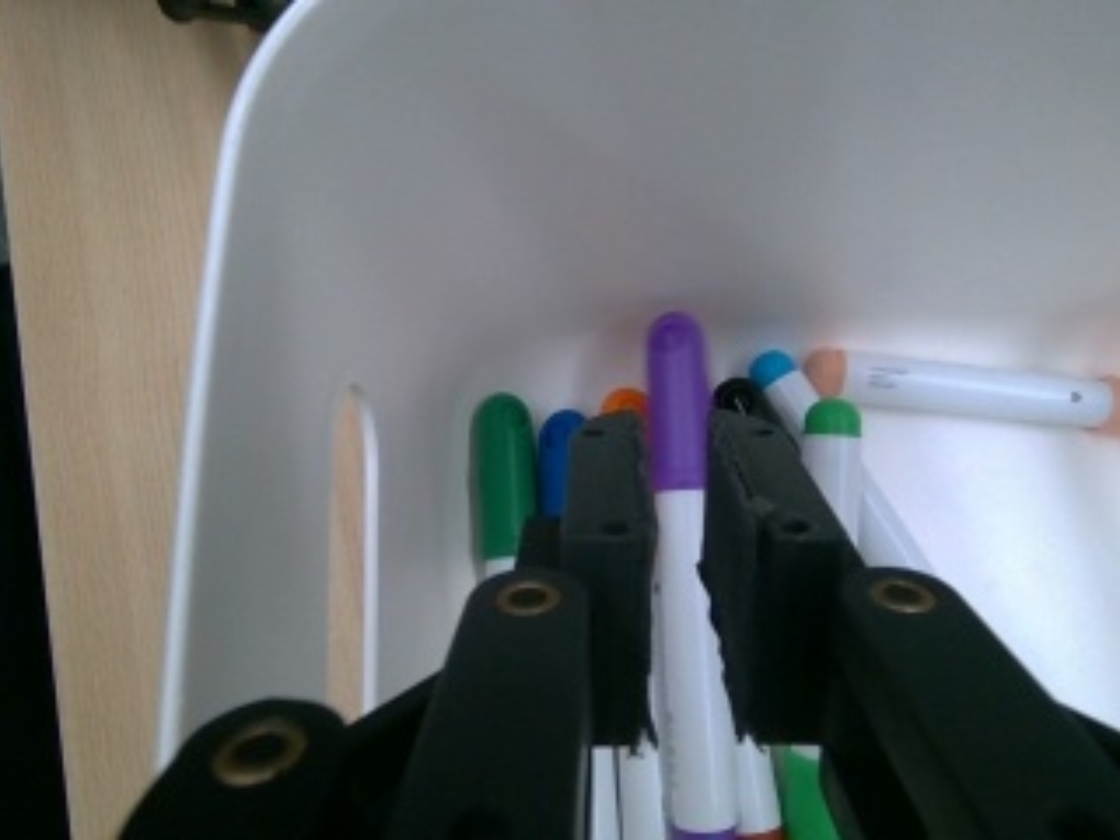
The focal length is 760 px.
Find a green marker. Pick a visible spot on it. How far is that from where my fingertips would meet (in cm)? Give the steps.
Where the fingertips would meet: pixel (667, 465), depth: about 11.2 cm
Green marker: pixel (502, 442), depth: about 20.6 cm
Forward = object depth - fingertip depth = 20.6 - 11.2 = 9.4 cm
Right of the fingertips: about -3.7 cm
Down from the fingertips: about 0.0 cm
Straight-line distance = sqrt(forward^2 + right^2 + down^2) = sqrt(9.4^2 + (-3.7)^2 + 0.0^2) = 10.1 cm
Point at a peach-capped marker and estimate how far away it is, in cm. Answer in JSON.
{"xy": [1118, 407], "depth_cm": 22.7}
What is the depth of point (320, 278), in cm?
10.7
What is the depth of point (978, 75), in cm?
12.9
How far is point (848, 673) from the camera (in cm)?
7.0
